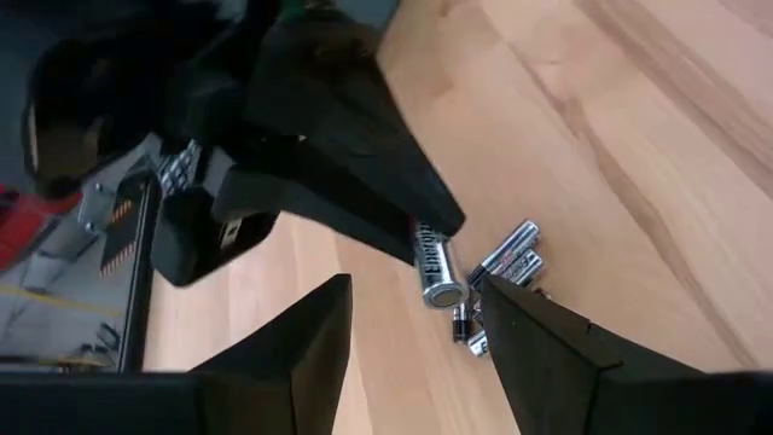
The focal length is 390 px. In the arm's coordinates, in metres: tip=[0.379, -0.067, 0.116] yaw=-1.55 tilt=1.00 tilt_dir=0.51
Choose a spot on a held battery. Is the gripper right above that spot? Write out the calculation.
Held battery: pixel (436, 268)
Going straight down, the gripper lands at: (442, 298)
Gap right in the image ≈ -0.001 m
Gap up in the image ≈ 0.009 m
Image right, in the arm's axes = (cos(yaw), sin(yaw)) = (cos(-1.55), sin(-1.55)) = (0.021, -1.000)
Image up, in the arm's axes = (-sin(yaw), cos(yaw)) = (1.000, 0.021)
Move = gap right × image right + gap up × image up = -0.001 × (0.021, -1.000) + 0.009 × (1.000, 0.021) = (0.009, 0.001) m
New position = tip + move = (0.379, -0.067) + (0.009, 0.001) = (0.388, -0.066) m
Length of the move = √(0.009² + 0.001²) = 0.009 m
Lined up (within 0.02 m)? 0.009 < 0.02, so yes
